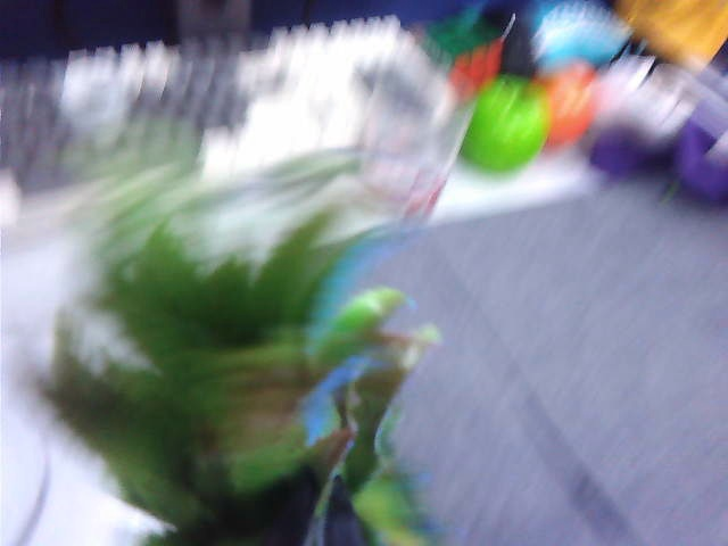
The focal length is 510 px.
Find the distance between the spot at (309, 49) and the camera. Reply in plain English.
The depth of the spot at (309, 49) is 0.477 m.
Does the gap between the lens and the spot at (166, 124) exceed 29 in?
no
